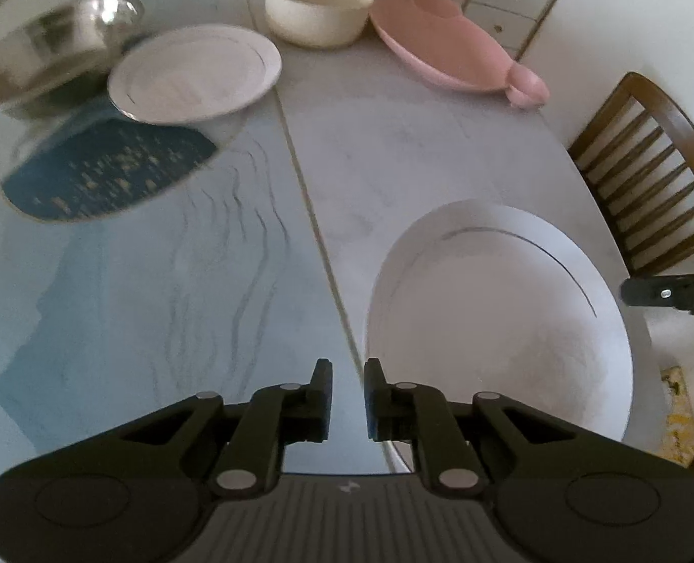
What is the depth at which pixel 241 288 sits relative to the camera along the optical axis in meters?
0.221

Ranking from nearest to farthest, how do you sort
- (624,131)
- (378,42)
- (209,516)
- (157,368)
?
(209,516), (157,368), (378,42), (624,131)

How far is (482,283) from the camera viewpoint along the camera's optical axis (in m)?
0.214

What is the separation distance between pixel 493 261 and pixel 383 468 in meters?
0.138

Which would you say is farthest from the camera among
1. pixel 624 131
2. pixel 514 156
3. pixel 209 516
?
pixel 624 131

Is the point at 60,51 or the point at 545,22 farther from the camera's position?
the point at 545,22

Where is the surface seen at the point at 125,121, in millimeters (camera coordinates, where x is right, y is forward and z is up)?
(-184, 254, 132)

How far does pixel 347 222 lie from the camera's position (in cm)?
25.6

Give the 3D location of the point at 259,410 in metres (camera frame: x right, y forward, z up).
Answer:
(-0.021, 0.085, -0.031)

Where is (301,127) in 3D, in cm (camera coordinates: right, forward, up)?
(-3.6, 28.5, 12.4)

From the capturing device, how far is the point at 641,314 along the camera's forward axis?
289 mm

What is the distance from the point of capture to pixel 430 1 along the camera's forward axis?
0.401m

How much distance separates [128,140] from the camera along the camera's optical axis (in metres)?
0.247

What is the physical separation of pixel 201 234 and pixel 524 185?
0.913 feet

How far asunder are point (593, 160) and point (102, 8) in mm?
1122

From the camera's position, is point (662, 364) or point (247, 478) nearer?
point (247, 478)

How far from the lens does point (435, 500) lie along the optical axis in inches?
2.11

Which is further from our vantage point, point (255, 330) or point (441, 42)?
point (441, 42)

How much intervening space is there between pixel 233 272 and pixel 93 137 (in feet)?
0.584

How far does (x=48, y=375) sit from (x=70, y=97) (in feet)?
0.742

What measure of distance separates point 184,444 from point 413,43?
449mm

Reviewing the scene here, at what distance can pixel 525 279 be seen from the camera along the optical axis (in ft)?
0.710

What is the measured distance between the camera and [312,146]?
0.277 metres
